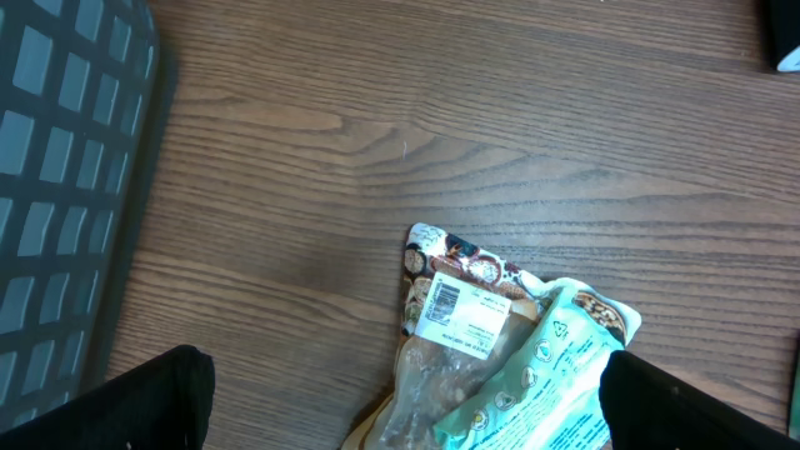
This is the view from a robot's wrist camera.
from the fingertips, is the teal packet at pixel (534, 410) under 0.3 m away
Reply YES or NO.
YES.
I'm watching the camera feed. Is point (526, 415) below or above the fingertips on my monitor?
Below.
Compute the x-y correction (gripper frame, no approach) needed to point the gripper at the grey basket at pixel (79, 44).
Left by 0.152 m and up by 0.066 m.
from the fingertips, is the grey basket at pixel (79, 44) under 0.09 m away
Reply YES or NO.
NO.
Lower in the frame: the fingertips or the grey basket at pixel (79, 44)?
The fingertips.
